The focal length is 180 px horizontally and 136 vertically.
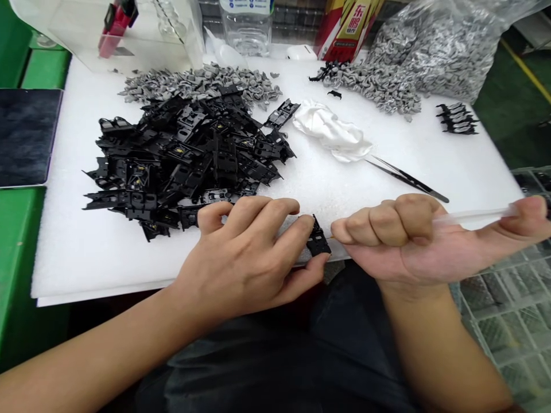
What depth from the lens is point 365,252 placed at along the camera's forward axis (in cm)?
17.1

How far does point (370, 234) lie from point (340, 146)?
150 mm

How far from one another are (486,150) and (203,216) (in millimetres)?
413

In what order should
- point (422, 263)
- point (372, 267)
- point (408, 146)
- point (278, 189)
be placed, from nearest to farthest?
point (422, 263), point (372, 267), point (278, 189), point (408, 146)

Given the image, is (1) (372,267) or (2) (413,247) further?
(1) (372,267)

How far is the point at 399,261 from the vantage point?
151 mm

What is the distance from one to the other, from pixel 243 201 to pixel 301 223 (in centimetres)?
5.5

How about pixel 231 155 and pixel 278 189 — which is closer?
pixel 231 155

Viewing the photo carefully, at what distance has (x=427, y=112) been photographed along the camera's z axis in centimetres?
27.1

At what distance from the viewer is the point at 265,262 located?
13.1 cm

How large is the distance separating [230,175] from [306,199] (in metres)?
0.091

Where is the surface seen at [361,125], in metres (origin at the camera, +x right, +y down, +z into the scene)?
(0.123, -0.153, 0.255)

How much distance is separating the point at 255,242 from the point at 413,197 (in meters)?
0.122

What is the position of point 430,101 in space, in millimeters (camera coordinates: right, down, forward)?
(249, -223, 279)

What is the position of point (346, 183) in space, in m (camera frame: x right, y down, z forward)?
(0.090, -0.039, 0.225)

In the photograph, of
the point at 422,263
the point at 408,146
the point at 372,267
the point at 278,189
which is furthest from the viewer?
the point at 408,146

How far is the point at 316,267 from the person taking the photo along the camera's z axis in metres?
0.169

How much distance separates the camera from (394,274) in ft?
0.513

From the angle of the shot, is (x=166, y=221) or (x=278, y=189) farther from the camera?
(x=278, y=189)

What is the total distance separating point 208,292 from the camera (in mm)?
142

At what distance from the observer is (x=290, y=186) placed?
0.707 ft

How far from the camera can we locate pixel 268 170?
202 millimetres

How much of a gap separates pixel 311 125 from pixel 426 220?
0.186 meters
